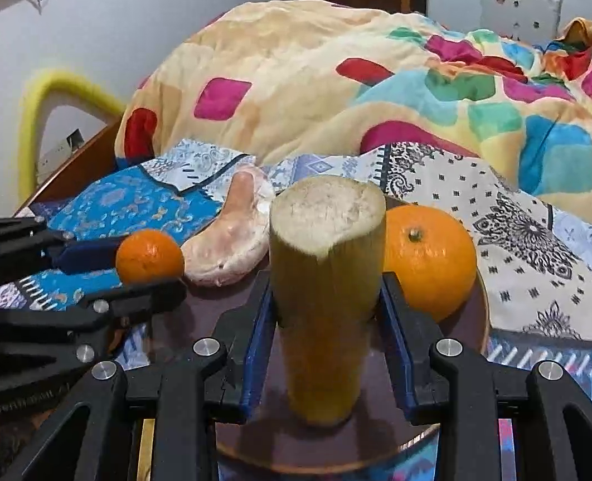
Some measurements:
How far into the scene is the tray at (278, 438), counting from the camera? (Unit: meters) 0.142 m
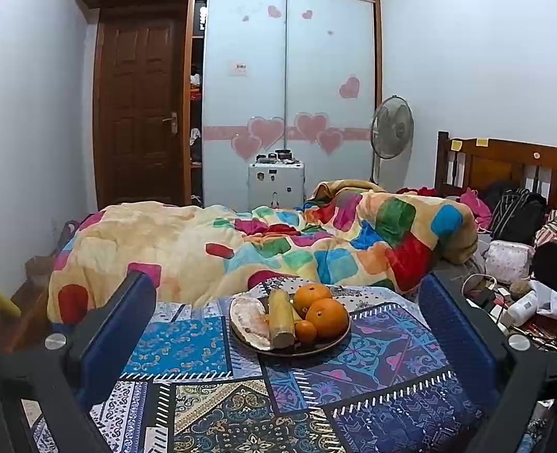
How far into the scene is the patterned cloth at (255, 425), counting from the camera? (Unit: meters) 0.321 m
